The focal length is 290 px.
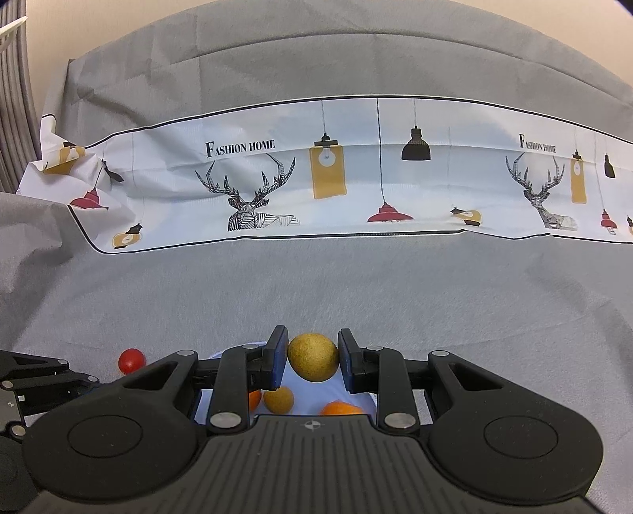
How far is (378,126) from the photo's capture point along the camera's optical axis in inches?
19.16

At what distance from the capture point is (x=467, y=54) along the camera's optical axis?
402mm

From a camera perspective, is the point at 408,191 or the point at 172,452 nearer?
the point at 172,452

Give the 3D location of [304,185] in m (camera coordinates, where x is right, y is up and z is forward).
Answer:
(-0.020, 0.153, 0.543)

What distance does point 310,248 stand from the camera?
435 mm

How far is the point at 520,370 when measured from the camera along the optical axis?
0.251 m

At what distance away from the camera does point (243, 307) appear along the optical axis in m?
0.357

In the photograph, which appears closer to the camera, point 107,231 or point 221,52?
point 221,52

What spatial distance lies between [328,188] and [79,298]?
48.1 centimetres

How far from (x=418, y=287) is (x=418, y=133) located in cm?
30.6

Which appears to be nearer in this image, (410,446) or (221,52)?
(410,446)

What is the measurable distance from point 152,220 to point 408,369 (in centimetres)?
58.3

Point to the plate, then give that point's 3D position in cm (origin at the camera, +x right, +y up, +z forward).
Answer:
[368,401], at (4.6, -11.6, 23.0)

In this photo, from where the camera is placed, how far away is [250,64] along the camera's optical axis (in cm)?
43.3

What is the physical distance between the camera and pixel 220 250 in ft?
1.447

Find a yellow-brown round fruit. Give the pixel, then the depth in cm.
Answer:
(313,362), 12.5 cm

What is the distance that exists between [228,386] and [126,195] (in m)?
0.589

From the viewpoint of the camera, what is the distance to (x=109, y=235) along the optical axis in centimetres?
47.3

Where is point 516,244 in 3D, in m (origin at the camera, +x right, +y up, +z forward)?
(0.348, 0.038, 0.423)
